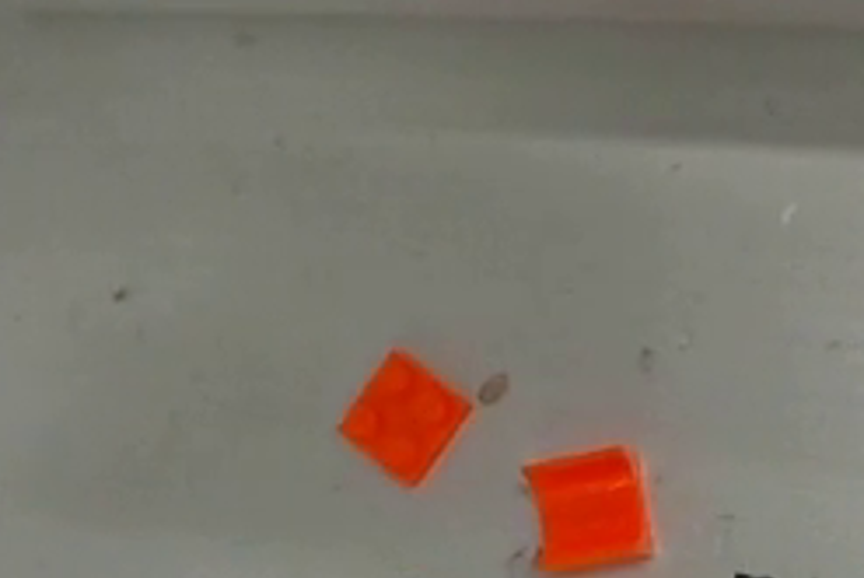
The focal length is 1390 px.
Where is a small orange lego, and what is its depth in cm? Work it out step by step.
Pixel: (407, 415)
Opposite edges: (375, 458), (436, 377)
Apparent span = √((436 − 375)² + (458 − 377)²) = 101 px
True span ≈ 1.6 cm
Depth = focal length × true span ÷ apparent span = 1390 × 1.6 ÷ 101 = 22.0 cm
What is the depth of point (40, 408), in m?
0.236
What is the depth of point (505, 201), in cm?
22.0
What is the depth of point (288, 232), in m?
0.229
